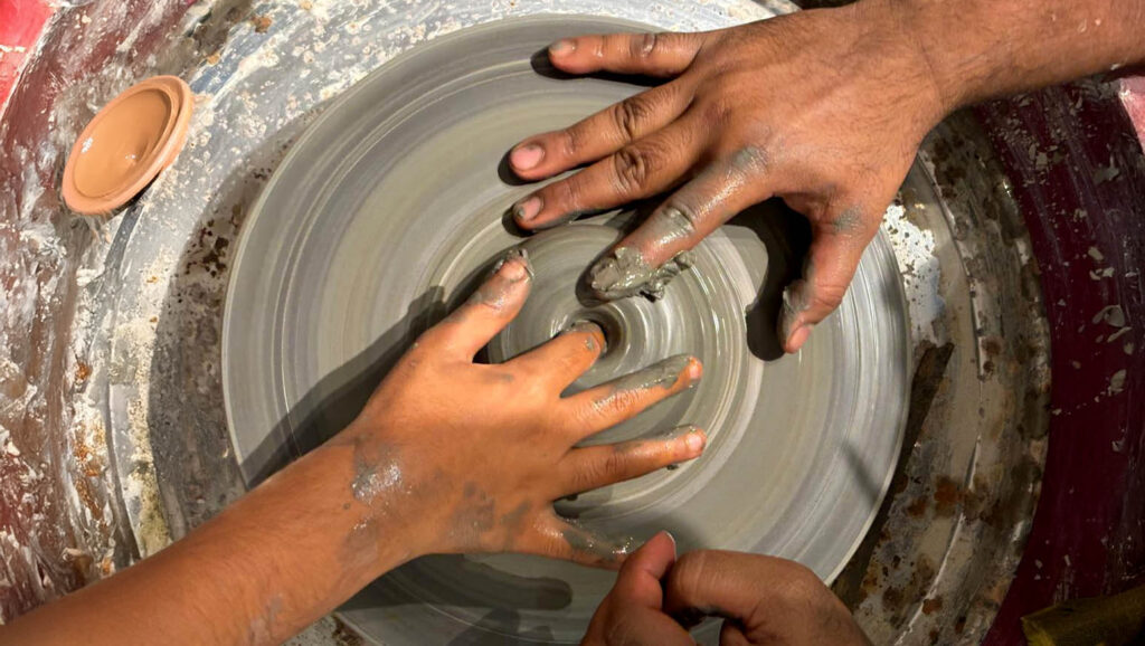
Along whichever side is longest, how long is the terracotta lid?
approximately 78 mm

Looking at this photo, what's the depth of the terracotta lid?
approximately 453 mm

